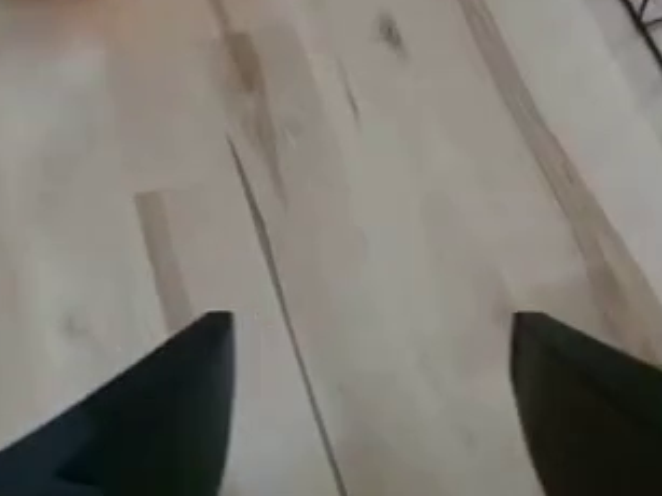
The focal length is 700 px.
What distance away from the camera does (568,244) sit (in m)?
0.284

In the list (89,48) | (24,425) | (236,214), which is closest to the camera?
(24,425)

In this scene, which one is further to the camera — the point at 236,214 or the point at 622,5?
the point at 622,5

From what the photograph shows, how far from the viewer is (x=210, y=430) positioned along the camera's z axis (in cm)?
8.7

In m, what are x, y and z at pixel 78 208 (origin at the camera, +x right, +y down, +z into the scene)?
(-0.103, -0.016, 0.282)

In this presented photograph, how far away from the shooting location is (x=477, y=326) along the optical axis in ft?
0.892

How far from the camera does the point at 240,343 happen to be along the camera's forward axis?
0.267m

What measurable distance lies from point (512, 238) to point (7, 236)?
20.3 centimetres

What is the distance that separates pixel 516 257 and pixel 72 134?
0.628ft

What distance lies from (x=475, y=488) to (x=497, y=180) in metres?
0.123

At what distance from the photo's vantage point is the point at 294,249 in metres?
0.280

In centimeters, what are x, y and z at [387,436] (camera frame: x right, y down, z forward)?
(2.0, 6.9, 25.7)

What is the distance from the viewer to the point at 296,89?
0.996 feet

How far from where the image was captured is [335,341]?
268 millimetres

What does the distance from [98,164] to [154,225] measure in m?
0.037

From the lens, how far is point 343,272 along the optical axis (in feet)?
0.909

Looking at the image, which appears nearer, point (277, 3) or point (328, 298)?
point (328, 298)

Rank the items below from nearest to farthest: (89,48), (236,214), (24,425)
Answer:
1. (24,425)
2. (236,214)
3. (89,48)

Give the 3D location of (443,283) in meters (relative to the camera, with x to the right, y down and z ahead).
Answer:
(0.044, 0.014, 0.277)

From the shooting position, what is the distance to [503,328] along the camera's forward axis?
0.272m

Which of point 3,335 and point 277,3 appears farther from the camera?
point 277,3

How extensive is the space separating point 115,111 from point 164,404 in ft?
0.811

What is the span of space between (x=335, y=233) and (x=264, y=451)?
8.8 cm
